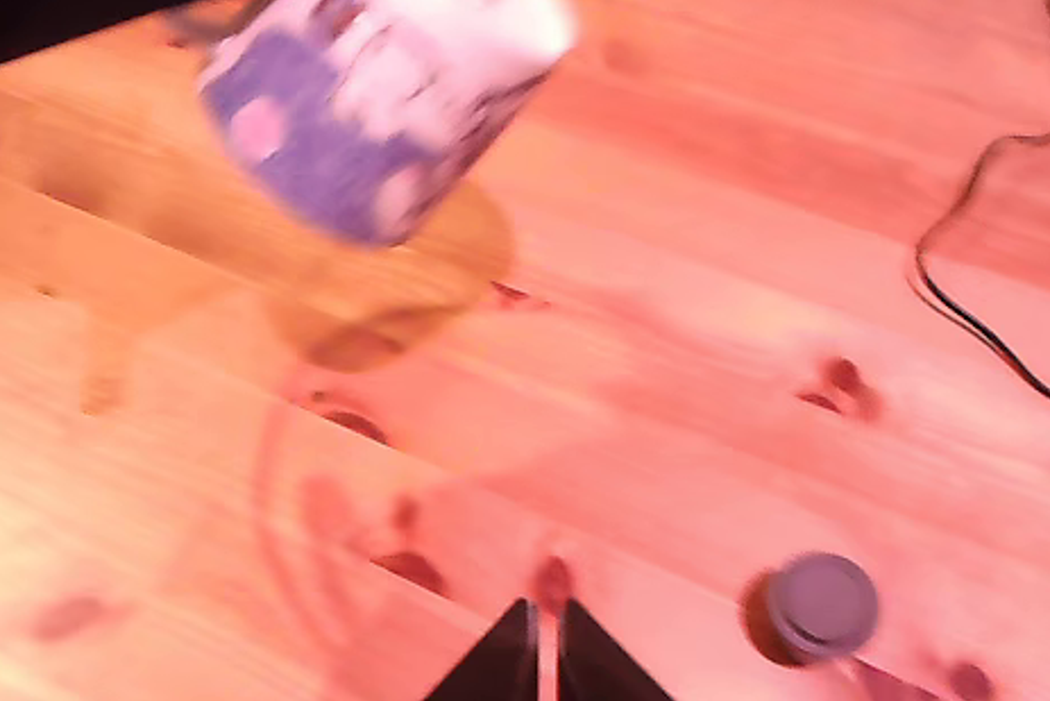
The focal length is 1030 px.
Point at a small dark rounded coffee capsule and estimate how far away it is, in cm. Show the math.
Pixel: (819, 597)
Opposite edges: (767, 607), (876, 607)
Size in pixels = 876 - 767 = 109 px
Physical size ≈ 3.5 cm
Depth = focal length × physical size / size in pixels = 1030 × 3.5 / 109 = 33.1 cm
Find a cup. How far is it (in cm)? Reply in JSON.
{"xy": [420, 19], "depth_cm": 27.0}
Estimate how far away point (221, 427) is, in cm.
43.5
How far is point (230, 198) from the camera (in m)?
0.497
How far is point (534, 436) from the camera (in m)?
0.423
